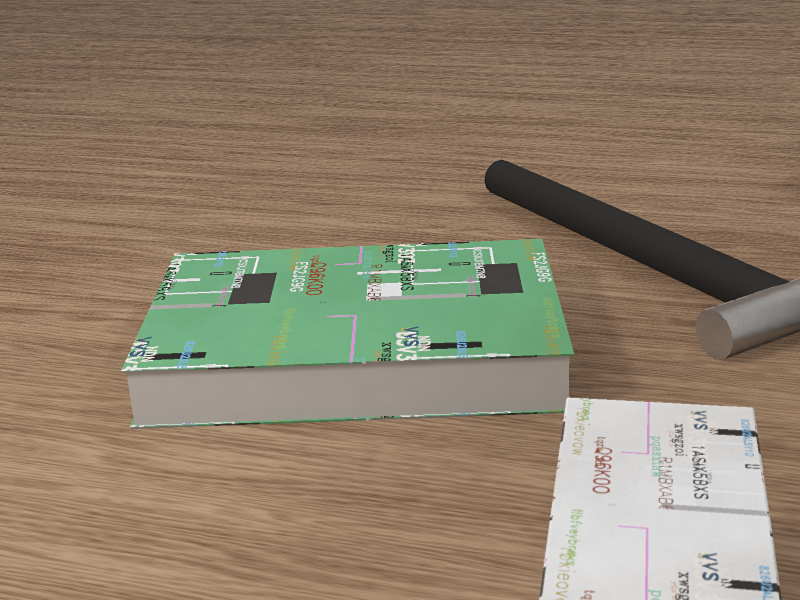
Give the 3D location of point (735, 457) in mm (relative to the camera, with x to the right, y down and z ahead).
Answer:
(110, 52, 394)

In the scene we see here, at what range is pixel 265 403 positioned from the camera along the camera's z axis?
1.881ft

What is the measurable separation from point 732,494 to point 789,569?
0.340 feet

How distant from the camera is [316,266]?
26.34 inches

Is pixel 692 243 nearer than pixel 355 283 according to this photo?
No

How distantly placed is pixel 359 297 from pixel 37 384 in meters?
0.173

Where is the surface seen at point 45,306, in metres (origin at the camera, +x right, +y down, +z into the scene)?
(-0.211, 0.004, 0.714)

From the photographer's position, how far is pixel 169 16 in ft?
4.940

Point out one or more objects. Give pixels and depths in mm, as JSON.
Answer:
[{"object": "book", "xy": [351, 336], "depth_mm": 587}]

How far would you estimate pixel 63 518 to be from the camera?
20.15 inches

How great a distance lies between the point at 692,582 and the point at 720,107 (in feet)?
2.489

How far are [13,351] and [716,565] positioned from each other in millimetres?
441

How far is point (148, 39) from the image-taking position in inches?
54.59

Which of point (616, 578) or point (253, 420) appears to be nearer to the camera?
point (616, 578)

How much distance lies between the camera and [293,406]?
1.883 ft

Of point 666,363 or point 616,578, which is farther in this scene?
point 666,363

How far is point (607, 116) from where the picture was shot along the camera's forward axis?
102.0 cm

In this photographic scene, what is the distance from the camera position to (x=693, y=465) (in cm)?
39.1
